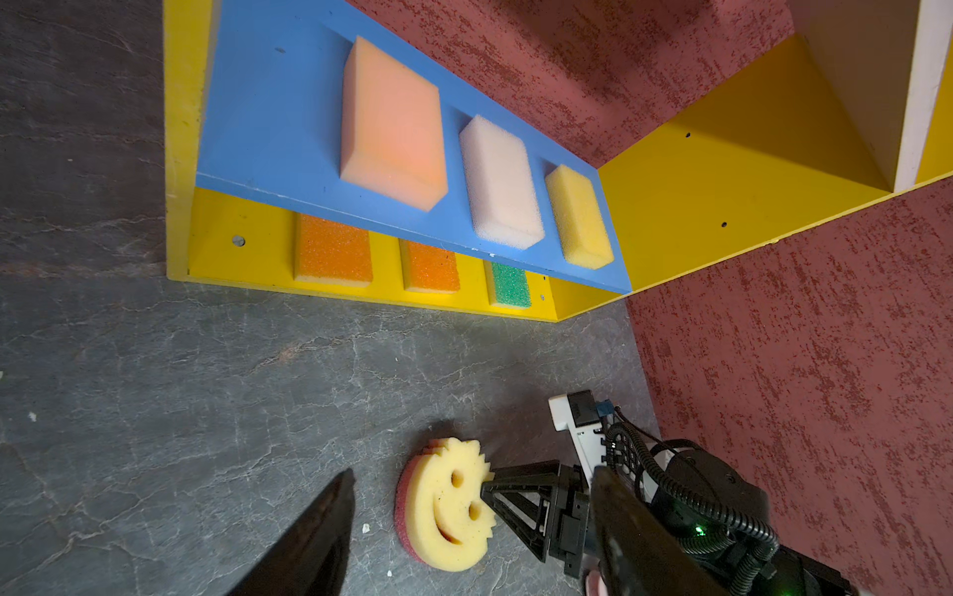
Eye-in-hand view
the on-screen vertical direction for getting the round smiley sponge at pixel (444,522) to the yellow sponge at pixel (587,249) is up
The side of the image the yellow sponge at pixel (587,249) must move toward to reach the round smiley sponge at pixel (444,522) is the left.
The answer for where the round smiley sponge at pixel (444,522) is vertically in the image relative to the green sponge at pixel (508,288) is down.
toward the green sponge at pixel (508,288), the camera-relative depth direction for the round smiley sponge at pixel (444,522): farther
